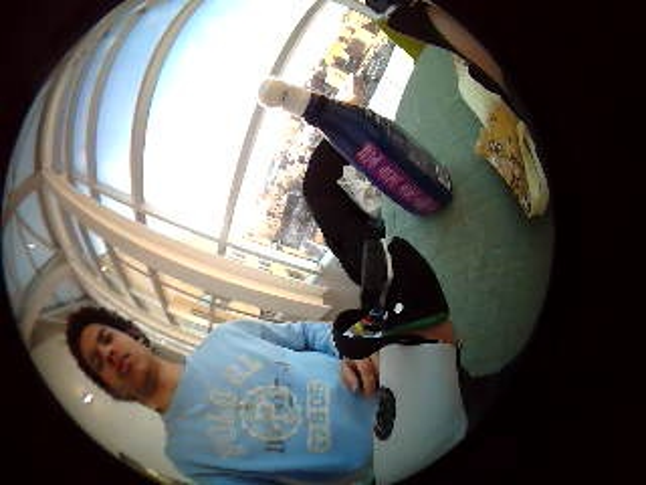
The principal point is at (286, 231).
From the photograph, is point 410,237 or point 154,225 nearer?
point 410,237

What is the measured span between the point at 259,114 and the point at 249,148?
11.18 inches

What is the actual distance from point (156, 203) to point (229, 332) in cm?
203.4

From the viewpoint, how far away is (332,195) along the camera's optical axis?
62.0 centimetres

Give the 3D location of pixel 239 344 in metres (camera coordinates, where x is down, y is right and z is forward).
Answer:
(0.283, -0.118, 0.327)

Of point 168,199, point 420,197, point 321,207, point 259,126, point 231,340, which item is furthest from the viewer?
point 168,199

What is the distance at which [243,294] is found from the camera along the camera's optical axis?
4.200 feet

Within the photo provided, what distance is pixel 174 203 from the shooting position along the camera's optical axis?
1.607 metres

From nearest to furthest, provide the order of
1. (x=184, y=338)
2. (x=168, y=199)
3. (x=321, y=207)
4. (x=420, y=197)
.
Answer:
(x=420, y=197) → (x=321, y=207) → (x=168, y=199) → (x=184, y=338)

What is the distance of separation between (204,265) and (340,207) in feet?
4.251

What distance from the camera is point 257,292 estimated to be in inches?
50.21

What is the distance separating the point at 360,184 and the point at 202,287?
56.63 inches

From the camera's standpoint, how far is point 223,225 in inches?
61.30

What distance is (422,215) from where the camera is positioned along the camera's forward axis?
0.632 ft

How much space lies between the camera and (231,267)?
140.5 centimetres

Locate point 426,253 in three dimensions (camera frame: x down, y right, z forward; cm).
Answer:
(3.2, 20.6, 17.8)

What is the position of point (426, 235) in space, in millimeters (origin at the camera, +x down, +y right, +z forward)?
(6, 213, 185)

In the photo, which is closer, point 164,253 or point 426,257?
point 426,257

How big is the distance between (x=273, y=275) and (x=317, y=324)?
1.033m

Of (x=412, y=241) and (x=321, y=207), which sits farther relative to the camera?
(x=321, y=207)

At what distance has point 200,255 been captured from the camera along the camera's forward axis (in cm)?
137.9

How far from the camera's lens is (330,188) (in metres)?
0.624

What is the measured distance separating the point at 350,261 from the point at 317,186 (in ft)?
1.089
